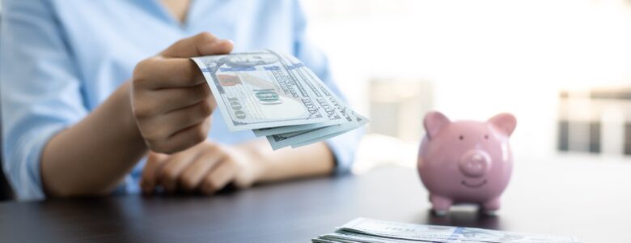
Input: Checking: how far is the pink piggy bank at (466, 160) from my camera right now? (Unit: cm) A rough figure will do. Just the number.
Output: 81
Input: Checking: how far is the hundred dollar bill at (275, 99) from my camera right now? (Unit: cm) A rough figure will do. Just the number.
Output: 77
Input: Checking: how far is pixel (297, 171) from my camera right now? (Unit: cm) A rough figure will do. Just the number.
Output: 111
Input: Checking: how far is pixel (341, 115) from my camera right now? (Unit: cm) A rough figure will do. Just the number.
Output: 77
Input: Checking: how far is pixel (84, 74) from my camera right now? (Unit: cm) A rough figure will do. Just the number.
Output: 113
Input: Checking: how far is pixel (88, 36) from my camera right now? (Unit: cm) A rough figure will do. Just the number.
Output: 112
